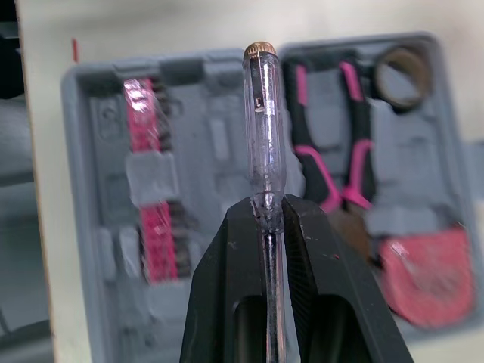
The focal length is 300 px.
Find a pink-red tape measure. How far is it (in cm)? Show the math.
Location: (427, 283)
Edges: (421, 234), (434, 327)
Span in the image = sqrt((434 - 421)^2 + (327 - 234)^2) = 94 px
Real span: about 5.7 cm
Depth = focal length * real span / span in the image = 300 * 5.7 / 94 = 18.2 cm
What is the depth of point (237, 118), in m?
0.190
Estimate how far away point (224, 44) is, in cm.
20.3
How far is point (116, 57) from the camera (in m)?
0.198
